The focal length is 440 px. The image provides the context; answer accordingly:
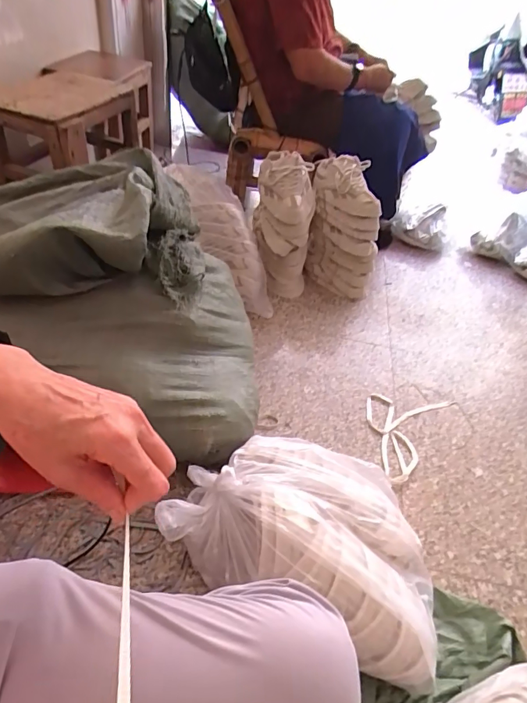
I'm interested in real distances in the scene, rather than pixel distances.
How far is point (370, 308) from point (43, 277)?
982 millimetres

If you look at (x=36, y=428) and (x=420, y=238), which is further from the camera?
(x=420, y=238)

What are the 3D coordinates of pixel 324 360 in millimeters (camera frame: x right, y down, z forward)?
(167, 25, 1195)

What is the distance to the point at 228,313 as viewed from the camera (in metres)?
0.890

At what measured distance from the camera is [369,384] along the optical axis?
1143 mm

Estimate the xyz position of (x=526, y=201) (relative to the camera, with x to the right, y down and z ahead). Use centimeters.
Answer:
(122.8, -70.1, 204.7)

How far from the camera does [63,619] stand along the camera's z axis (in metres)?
0.303

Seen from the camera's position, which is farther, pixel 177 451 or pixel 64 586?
pixel 177 451

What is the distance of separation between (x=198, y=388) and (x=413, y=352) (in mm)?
737

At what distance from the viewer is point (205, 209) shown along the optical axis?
1123mm

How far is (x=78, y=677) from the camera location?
282 mm

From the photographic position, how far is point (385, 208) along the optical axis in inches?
60.92

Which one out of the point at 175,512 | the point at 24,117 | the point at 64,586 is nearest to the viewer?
the point at 64,586

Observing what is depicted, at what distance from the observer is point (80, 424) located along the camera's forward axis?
296mm

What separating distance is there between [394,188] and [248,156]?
20.47 inches

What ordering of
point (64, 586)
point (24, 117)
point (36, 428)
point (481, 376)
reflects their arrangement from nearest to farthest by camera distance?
1. point (36, 428)
2. point (64, 586)
3. point (24, 117)
4. point (481, 376)

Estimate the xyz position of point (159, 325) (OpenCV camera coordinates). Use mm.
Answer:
(-181, -46, 762)

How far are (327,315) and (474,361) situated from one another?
44.4cm

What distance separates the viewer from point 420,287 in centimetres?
152.7

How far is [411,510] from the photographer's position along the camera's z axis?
90.4cm

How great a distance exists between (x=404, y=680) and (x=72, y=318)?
0.727 meters

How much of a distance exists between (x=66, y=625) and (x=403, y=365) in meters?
1.069
